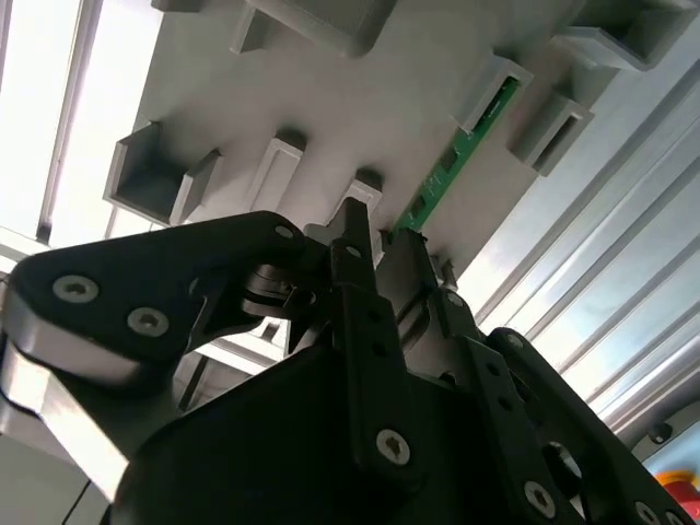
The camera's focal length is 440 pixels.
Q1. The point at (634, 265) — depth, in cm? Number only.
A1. 27.1

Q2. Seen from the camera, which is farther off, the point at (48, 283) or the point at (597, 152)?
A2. point at (597, 152)

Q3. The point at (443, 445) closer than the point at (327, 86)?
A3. Yes

